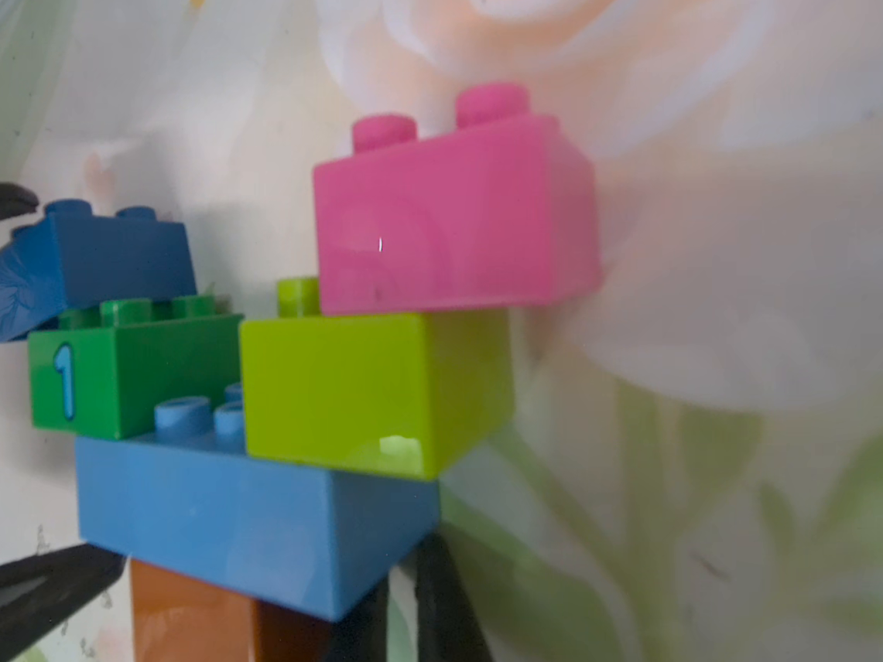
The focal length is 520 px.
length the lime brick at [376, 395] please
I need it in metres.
0.044 m.
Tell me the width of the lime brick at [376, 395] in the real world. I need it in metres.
0.020 m.
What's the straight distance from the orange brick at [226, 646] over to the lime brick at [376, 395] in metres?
0.050 m.
